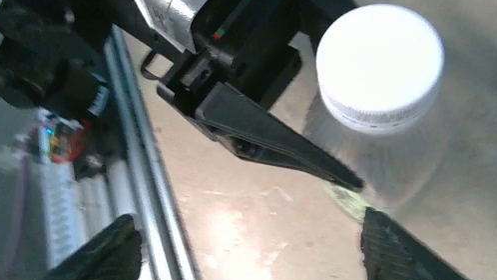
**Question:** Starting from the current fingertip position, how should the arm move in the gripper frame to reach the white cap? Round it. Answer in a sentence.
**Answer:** Head 4 centimetres right, 3 centimetres up and 5 centimetres forward.

